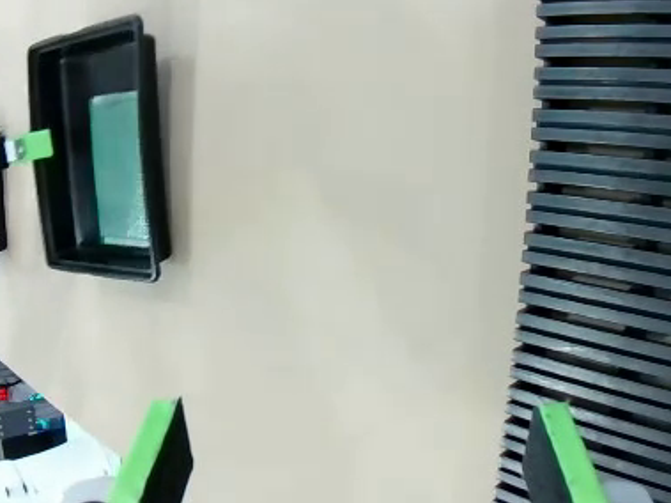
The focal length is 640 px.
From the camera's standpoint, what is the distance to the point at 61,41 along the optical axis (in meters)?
0.445

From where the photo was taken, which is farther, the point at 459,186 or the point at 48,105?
the point at 48,105

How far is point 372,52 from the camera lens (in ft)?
1.015

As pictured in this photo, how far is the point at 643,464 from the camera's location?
207 millimetres

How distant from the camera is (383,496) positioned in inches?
13.26

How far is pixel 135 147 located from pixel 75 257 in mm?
120

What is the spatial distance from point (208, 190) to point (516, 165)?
229mm

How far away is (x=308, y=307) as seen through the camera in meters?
0.362

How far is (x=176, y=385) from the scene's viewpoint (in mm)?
481

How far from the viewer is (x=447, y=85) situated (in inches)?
11.07

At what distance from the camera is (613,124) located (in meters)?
0.206

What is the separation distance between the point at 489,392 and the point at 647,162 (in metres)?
0.132

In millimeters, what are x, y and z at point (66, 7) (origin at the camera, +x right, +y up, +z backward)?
(-279, 250, -580)

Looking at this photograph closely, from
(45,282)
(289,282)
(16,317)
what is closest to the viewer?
(289,282)

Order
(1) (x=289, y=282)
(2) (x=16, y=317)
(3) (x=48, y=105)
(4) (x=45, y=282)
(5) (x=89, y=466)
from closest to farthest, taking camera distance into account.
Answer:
(1) (x=289, y=282) → (3) (x=48, y=105) → (4) (x=45, y=282) → (2) (x=16, y=317) → (5) (x=89, y=466)

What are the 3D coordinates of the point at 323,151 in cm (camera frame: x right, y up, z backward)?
(-0.7, 5.4, -34.2)

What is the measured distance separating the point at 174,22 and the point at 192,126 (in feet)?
0.275

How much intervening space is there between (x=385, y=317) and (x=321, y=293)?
4.6 centimetres

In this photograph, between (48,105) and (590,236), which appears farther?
(48,105)

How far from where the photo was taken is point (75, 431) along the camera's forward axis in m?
0.958

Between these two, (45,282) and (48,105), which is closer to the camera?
(48,105)

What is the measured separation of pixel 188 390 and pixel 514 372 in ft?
0.975

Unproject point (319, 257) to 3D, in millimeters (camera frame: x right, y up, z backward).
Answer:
(-9, -3, -352)
